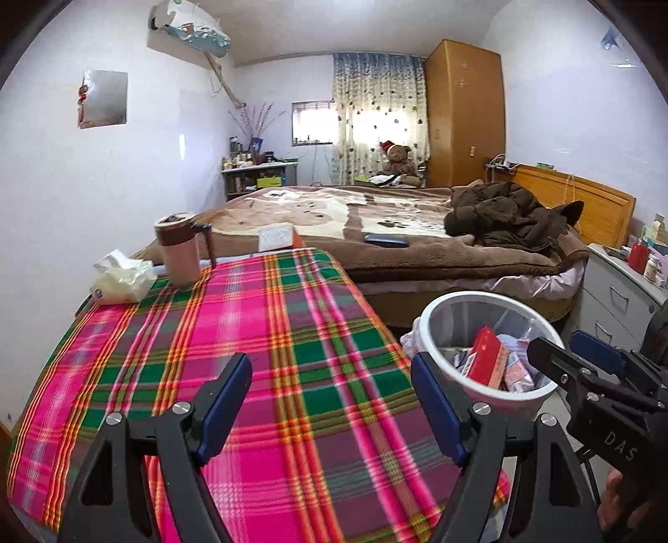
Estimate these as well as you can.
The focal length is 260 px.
Is the bed at <418, 251> or is the plaid tablecloth at <251, 334> the farther one from the camera?
=> the bed
Compute the depth difference, the brown jacket at <505, 217> minus the brown lidded mug at <180, 251>.
=> ~36.0 centimeters
From where this photo was taken, how far away is the red box at <489, 355>?
=> ~28.8 centimeters
Work out how far the small box at <278, 238> is from the camera's viewpoint.
=> ~60.4 centimeters
Which is more close to camera, the point at <261, 183> or the soft tissue pack at <121, 280>?
=> the soft tissue pack at <121, 280>
Depth check: is the point at <279, 185> in front of the point at <365, 471> from the camera's point of view?
=> no
In three-dimensional space, how far apart are the point at <485, 202> and the brown jacket at <505, 217>?
=> ~10.9 centimeters
Is the distance from the camera to the point at <319, 364> smaller than the distance from the camera to the point at <319, 151>?
=> yes
